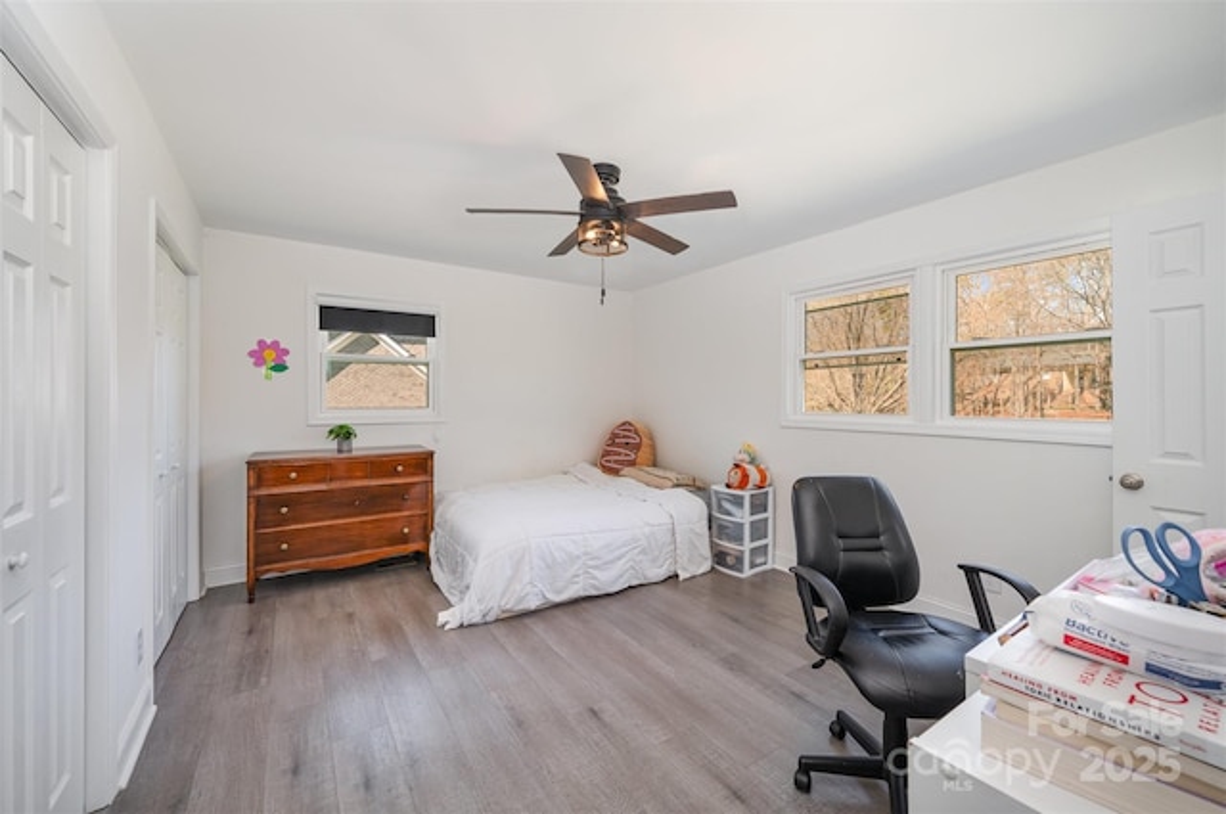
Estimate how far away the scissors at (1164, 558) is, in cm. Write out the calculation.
Opposite edges: (1121, 553), (1202, 553)
Real size across the line of sight: about 13.2 cm
Size in pixels = 1202 - 1121 = 81 px
Focal length: about 500 px
Depth = focal length * real size / size in pixels = 500 * 13.2 / 81 = 81.5 cm
